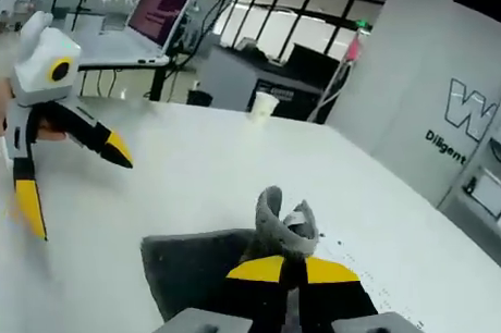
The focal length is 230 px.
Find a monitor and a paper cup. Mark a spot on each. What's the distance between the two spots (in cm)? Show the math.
Monitor: pixel (160, 8), depth ≈ 39.6 cm
Paper cup: pixel (265, 102), depth ≈ 66.2 cm
Offset in the image plane ≈ 29.5 cm
Depth offset = 66.2 - 39.6 = 26.6 cm
Total distance = √(offset in the image plane² + depth offset²) = √(29.5² + 26.6²) = 39.7 cm
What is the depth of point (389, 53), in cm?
227.2
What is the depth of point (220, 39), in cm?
569.8
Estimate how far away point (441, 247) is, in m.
0.47
